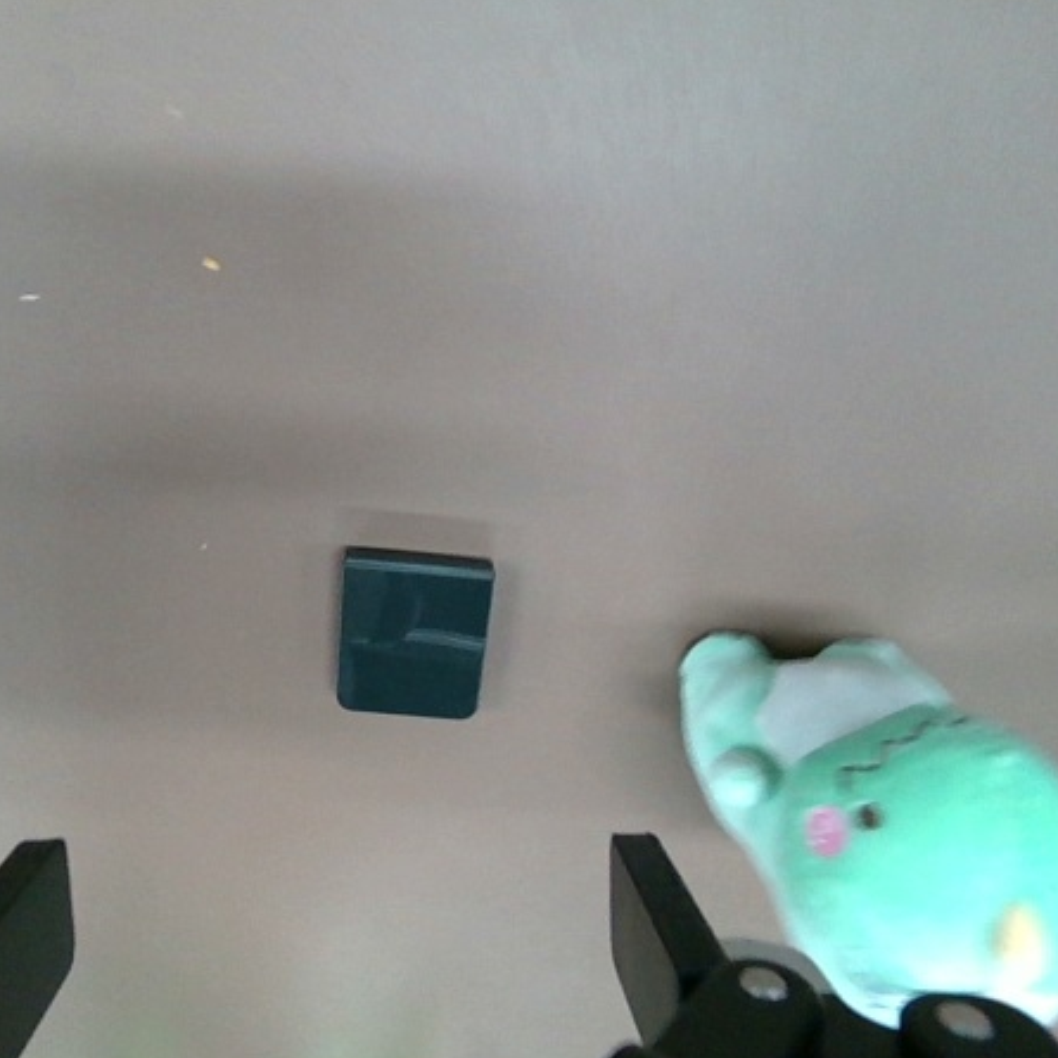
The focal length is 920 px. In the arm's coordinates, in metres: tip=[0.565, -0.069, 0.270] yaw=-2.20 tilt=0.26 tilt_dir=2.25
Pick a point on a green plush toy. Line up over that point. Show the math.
Green plush toy: at (893, 826)
Spot straight below the gripper: (413, 431)
Error right in the image: about 0.165 m
Error up in the image: about -0.089 m
Image right, in the arm's axes = (cos(yaw), sin(yaw)) = (cos(-2.20), sin(-2.20)) = (-0.589, -0.808)
Image up, in the arm's axes = (-sin(yaw), cos(yaw)) = (0.808, -0.589)
Move = error right * image right + error up * image up = 0.165 * (-0.589, -0.808) + (-0.089) * (0.808, -0.589) = (-0.169, -0.081) m
New position = tip + move = (0.565, -0.069) + (-0.169, -0.081) = (0.396, -0.150) m
Distance to move = sqrt((-0.169)^2 + (-0.081)^2) = 0.187 m
Lined up already (within 0.02 m)? 0.187 >= 0.02, so no
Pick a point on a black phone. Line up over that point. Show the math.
Black phone: at (416, 634)
Spot straight below the gripper: (413, 431)
Error right in the image: about 0.001 m
Error up in the image: about -0.098 m
Image right, in the arm's axes = (cos(yaw), sin(yaw)) = (cos(-2.20), sin(-2.20)) = (-0.589, -0.808)
Image up, in the arm's axes = (-sin(yaw), cos(yaw)) = (0.808, -0.589)
Move = error right * image right + error up * image up = 0.001 * (-0.589, -0.808) + (-0.098) * (0.808, -0.589) = (-0.080, 0.057) m
New position = tip + move = (0.565, -0.069) + (-0.080, 0.057) = (0.485, -0.012) m
Distance to move = sqrt((-0.080)^2 + 0.057^2) = 0.098 m
Lined up already (within 0.02 m)? 0.098 >= 0.02, so no
